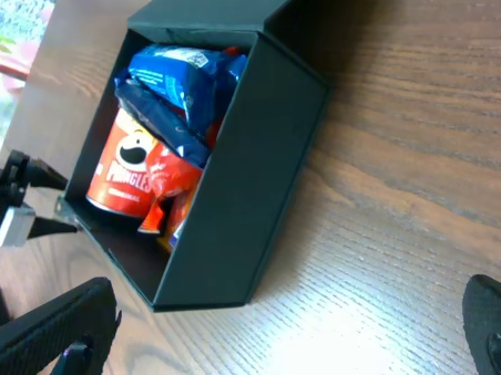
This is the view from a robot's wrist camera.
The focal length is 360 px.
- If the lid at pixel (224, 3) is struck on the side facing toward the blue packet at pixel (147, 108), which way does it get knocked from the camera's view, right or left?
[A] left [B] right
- B
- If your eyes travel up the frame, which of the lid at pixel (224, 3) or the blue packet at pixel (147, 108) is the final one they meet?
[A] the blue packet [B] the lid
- B
